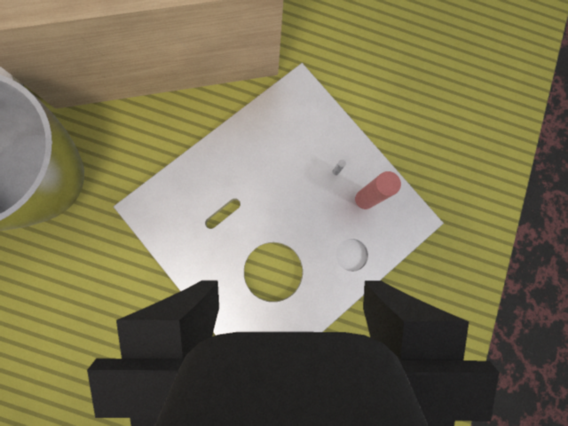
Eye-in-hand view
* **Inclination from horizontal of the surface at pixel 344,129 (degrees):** 0°
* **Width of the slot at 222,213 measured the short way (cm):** 1.0 cm
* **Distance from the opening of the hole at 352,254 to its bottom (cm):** 0.6 cm
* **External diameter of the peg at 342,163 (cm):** 0.6 cm
